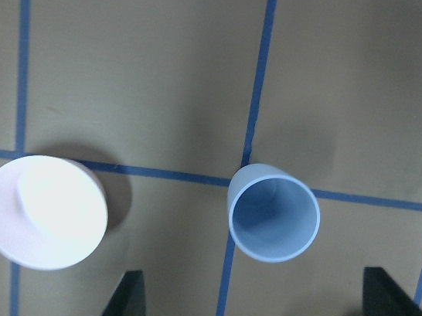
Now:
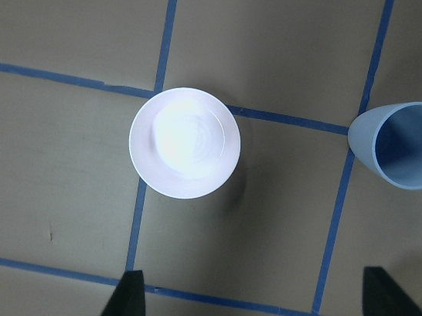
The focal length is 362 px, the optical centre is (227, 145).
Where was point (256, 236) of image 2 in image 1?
[146, 294]
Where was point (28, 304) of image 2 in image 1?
out of view
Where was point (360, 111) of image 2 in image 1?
[242, 163]
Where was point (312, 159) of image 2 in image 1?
[197, 213]
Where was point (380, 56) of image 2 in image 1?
[259, 105]
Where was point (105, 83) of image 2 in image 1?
out of view
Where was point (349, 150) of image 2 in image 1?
hidden
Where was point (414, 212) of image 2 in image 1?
[305, 259]
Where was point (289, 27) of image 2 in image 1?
[160, 78]
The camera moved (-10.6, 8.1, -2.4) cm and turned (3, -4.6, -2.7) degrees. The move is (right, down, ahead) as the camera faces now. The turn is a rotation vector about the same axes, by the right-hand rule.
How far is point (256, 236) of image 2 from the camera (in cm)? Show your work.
Match in image 1: (146, 294)
Lens distortion: small
Without the rotation = (146, 294) rotated by (-3, 4.6, 2.7) degrees = (167, 311)
Disparity in x = 167 - 256 = -89 px
Pixels from centre = 167 - 227 = -60 px
Depth = (focal length · move right - pixels from centre · move ahead) / disparity = (362 · (-10.6) - (-60) · (-2.4)) / (-89) = (-3837.2 - 144) / (-89) = -3981.2 / (-89) = 44.7 cm
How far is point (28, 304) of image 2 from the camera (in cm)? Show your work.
Match in image 1: out of view, so can't triangulate
Estimated depth ≈ 46.5 cm
